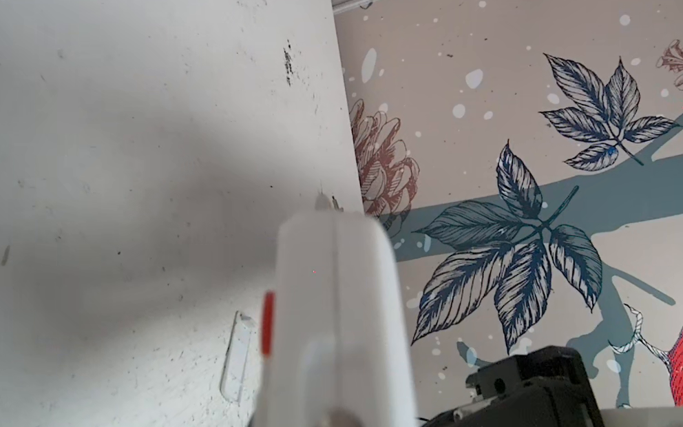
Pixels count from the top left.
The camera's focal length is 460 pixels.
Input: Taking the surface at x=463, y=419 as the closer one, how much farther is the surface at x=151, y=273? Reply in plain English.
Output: The surface at x=151, y=273 is more remote from the camera than the surface at x=463, y=419 by 9.6 cm.
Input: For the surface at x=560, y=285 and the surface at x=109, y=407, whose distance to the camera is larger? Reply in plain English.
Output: Of the surface at x=560, y=285 and the surface at x=109, y=407, the one farther from the camera is the surface at x=560, y=285.
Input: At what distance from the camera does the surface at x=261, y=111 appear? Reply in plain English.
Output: From the look of it, the surface at x=261, y=111 is 48.5 cm from the camera.
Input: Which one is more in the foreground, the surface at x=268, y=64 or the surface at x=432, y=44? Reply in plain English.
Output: Measured from the camera, the closer of the surface at x=268, y=64 and the surface at x=432, y=44 is the surface at x=268, y=64.
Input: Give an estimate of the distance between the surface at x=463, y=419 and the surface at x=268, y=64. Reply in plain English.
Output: The distance separating the surface at x=463, y=419 and the surface at x=268, y=64 is roughly 42.4 cm.
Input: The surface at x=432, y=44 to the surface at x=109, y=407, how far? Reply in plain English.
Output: In the real scene, the surface at x=432, y=44 and the surface at x=109, y=407 are separated by 79.2 cm, point to point.
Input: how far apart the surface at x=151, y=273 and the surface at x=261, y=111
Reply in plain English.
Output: Between the surface at x=151, y=273 and the surface at x=261, y=111, the distance is 24.0 cm.
